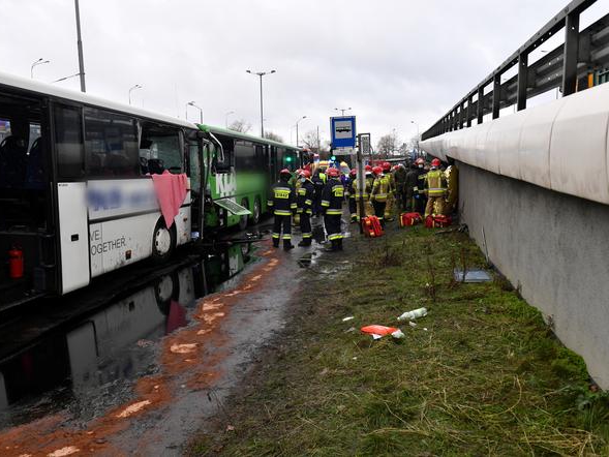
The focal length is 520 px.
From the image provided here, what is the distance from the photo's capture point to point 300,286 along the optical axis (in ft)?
27.6

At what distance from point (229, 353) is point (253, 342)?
380mm

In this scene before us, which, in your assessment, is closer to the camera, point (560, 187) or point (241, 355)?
point (560, 187)

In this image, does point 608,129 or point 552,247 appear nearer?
point 608,129

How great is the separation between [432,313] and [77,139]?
5.28 m

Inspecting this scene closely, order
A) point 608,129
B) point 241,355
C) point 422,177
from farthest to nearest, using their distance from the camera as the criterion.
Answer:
point 422,177 → point 241,355 → point 608,129

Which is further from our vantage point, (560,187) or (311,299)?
(311,299)

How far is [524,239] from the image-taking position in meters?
5.68

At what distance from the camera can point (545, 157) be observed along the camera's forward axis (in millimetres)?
3960

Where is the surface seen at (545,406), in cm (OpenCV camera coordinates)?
(155, 115, 333)

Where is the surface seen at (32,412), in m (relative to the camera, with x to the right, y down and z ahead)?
(-2.20, 1.48, 4.27)

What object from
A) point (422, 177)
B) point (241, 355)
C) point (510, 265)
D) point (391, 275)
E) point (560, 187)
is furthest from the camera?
point (422, 177)

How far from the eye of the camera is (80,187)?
727 centimetres

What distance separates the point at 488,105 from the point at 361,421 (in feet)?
28.8

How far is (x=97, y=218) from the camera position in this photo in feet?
25.2

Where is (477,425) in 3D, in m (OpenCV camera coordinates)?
(1.08, 1.23, 3.24)

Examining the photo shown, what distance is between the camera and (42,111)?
22.1ft

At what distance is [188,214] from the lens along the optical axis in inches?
450

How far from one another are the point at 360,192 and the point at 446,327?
9.25m

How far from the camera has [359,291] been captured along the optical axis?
749cm

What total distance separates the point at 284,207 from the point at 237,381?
7.55 metres

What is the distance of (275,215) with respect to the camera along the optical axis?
12.5 m

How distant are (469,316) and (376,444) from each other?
2.53 m
